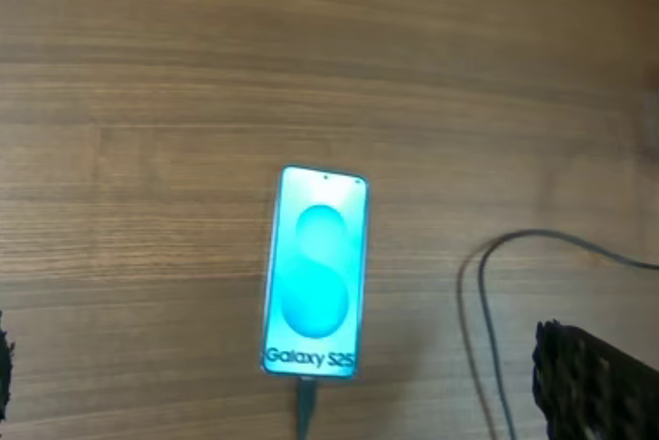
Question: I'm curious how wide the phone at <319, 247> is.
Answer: 7.2 centimeters

